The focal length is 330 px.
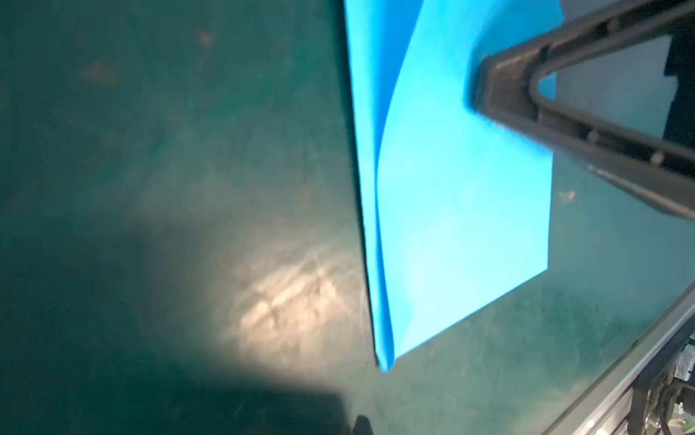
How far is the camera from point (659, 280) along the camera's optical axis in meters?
0.256

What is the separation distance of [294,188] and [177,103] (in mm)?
27

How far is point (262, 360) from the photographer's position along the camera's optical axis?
76 millimetres

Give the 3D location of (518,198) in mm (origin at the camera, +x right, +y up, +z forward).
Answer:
(66, 7, 126)

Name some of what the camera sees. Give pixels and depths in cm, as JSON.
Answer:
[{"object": "little", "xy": [395, 72], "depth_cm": 8.5}]

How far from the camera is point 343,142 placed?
0.264 ft

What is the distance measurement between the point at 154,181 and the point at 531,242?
136mm

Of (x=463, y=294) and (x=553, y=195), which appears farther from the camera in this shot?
(x=553, y=195)

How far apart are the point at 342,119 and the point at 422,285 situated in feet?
0.177

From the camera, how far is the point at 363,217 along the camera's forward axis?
0.086m

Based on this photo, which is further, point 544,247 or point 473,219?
point 544,247

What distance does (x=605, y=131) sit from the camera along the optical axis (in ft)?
0.288

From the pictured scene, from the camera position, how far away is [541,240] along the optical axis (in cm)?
14.1

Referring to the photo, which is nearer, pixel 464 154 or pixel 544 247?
pixel 464 154

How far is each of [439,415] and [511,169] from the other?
0.089 metres

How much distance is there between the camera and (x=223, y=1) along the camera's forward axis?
0.063m

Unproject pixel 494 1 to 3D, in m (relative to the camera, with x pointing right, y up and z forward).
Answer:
(0.045, 0.061, 0.102)

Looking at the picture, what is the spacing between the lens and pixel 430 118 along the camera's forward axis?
9.5cm
